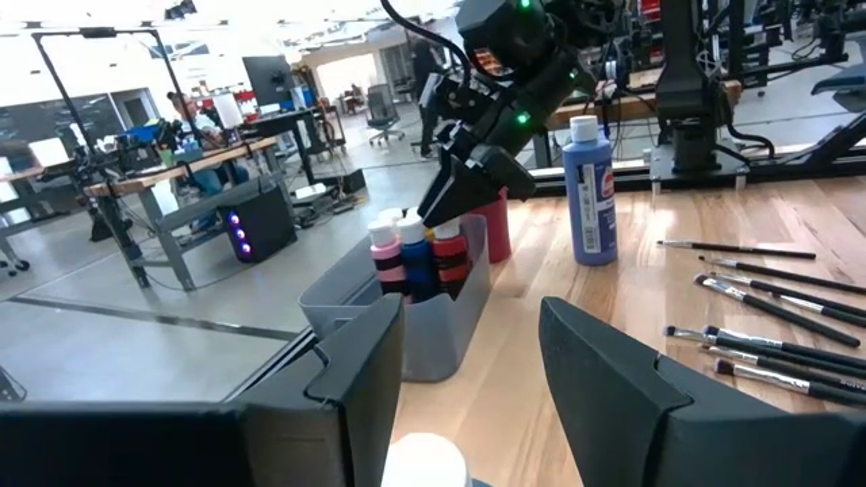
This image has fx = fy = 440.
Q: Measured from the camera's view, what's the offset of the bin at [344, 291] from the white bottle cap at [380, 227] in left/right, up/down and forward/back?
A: left by 3.8 cm, then down by 6.6 cm, then forward by 0.1 cm
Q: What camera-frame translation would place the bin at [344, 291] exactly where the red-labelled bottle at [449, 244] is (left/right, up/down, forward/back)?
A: right by 10.8 cm, then up by 4.9 cm, then back by 2.6 cm
